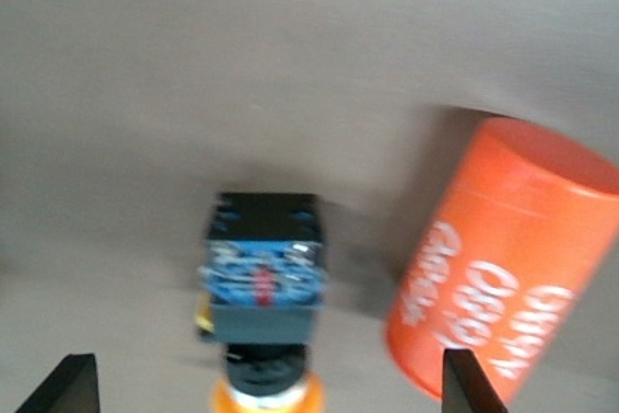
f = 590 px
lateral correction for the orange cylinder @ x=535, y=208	Right 69 millimeters.
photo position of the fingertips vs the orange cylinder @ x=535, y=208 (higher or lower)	Lower.
